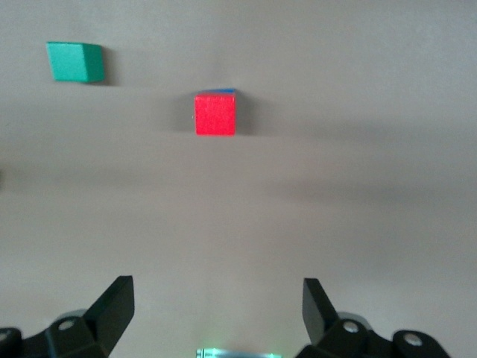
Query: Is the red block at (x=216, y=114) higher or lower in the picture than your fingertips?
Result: Higher
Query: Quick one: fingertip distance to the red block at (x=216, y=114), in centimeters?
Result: ~24.9 cm
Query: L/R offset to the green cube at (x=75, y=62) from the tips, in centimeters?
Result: Left 20.8 cm
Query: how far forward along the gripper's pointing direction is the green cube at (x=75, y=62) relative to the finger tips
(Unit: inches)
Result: ~9.6 in
